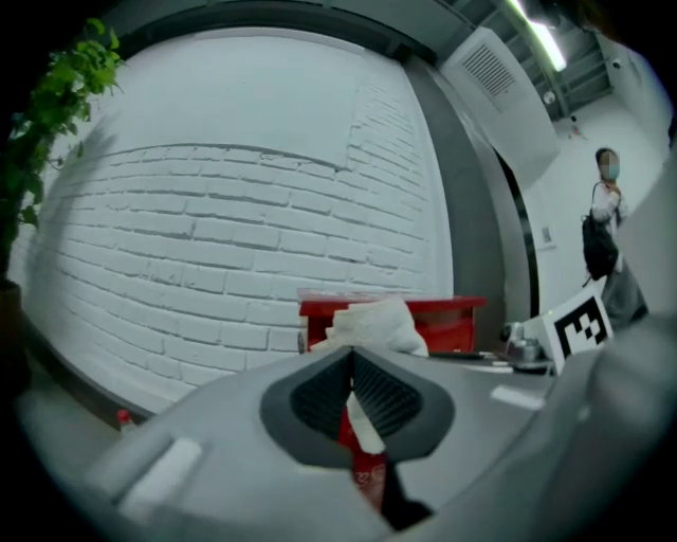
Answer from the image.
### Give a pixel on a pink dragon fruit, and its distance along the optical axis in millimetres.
The camera can't see the pink dragon fruit from here.

### If I'm looking through this camera, how far away is the point at (489, 307)?
It's 388 mm away.

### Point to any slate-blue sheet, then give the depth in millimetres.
I don't see the slate-blue sheet anywhere in the frame.

